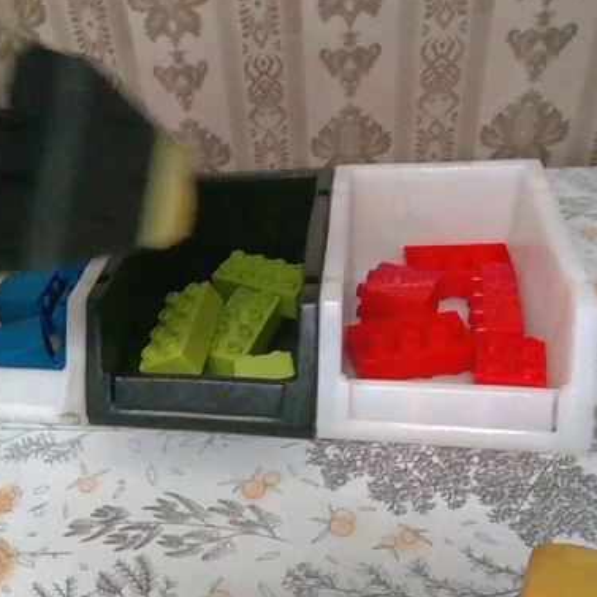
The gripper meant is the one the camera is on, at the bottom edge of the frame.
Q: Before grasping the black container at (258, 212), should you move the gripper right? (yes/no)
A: Yes.
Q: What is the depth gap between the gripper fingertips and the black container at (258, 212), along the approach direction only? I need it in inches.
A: 13.6 in.
